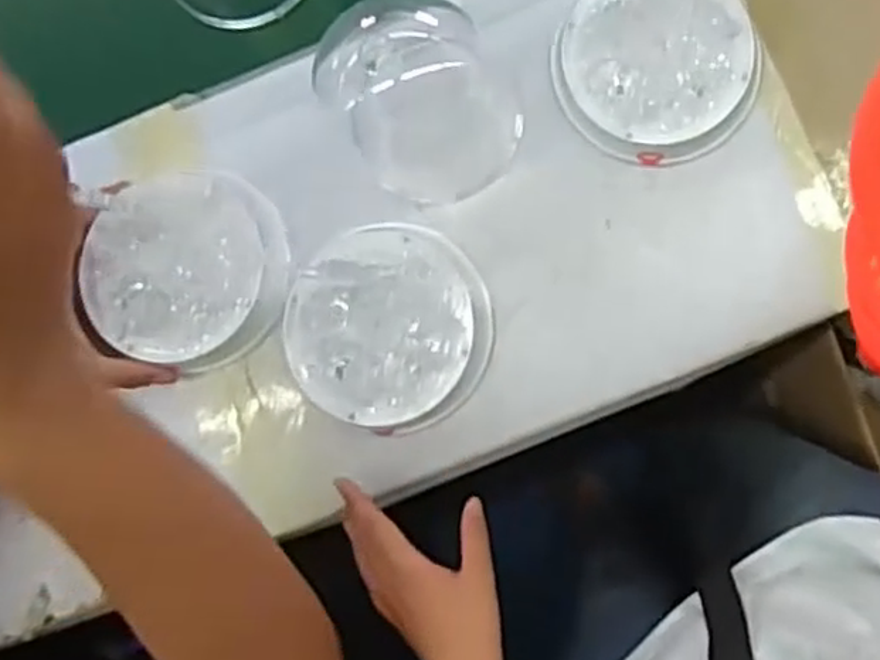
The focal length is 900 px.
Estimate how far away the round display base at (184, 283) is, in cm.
65.9
